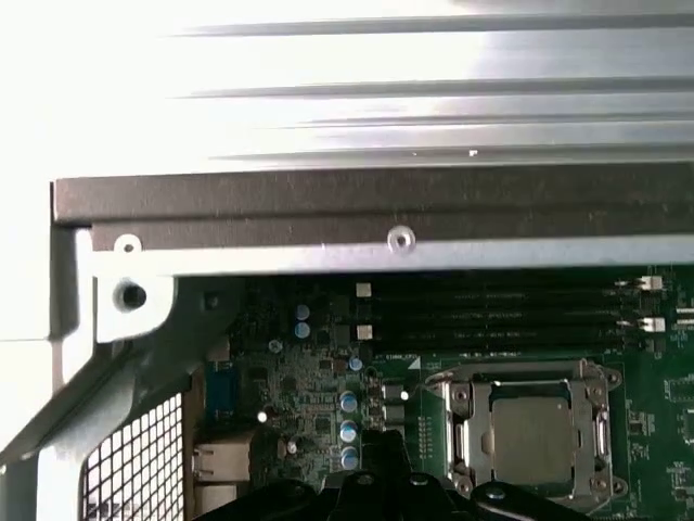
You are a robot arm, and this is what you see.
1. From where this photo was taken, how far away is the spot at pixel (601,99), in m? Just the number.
0.255
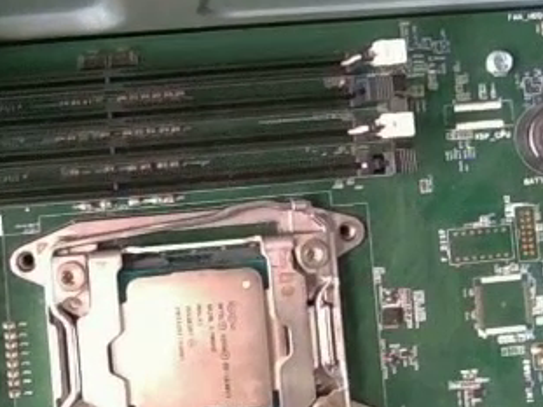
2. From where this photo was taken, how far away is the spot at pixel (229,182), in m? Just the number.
0.201
